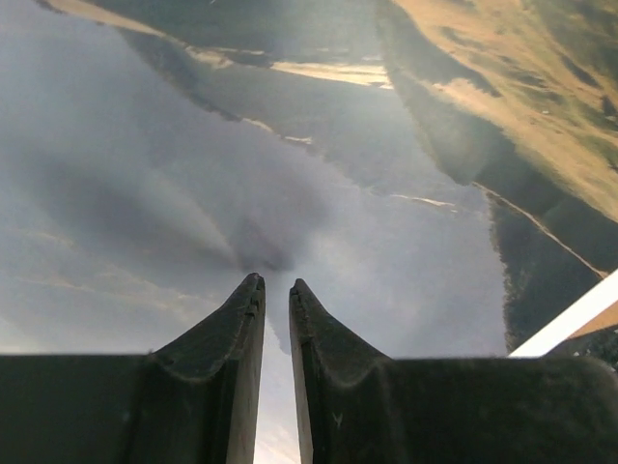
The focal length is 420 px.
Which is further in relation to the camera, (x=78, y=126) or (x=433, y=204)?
(x=433, y=204)

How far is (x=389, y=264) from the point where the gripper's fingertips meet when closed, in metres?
0.046

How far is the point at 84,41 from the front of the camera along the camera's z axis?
0.381 ft

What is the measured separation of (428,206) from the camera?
15.5 cm

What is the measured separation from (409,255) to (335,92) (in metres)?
0.069

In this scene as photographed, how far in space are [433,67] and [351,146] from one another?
0.035 meters

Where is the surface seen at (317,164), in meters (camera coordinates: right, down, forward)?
(0.003, -0.023, 0.142)

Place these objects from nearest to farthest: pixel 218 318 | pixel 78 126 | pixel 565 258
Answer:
1. pixel 218 318
2. pixel 78 126
3. pixel 565 258

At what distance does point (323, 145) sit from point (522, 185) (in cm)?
7.5

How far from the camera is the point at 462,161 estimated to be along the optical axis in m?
0.149

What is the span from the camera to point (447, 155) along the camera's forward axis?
5.79 inches

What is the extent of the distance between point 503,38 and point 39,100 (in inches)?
5.65

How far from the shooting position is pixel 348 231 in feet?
0.509

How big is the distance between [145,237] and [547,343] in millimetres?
180

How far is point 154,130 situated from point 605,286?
190 millimetres

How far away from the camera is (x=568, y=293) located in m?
0.181

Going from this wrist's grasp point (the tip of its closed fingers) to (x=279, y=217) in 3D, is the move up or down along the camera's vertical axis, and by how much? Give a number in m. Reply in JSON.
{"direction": "up", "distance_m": 0.024}

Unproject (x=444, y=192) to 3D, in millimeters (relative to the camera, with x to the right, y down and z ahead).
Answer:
(48, -14, 153)

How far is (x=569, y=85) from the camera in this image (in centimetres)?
14.2

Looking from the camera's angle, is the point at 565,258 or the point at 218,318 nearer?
the point at 218,318

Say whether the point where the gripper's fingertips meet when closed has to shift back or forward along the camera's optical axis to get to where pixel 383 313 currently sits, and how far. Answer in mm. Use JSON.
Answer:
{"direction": "forward", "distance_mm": 26}

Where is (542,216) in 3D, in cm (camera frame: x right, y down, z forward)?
(8.8, -0.6, 16.3)

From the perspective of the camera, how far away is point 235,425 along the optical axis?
6.6cm

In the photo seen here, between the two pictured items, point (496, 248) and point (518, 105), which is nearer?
point (518, 105)

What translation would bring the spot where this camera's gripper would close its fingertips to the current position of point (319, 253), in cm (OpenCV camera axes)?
(1.6, -1.1, 0.9)

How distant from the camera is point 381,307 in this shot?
0.568 ft

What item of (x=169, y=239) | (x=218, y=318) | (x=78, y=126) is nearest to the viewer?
(x=218, y=318)
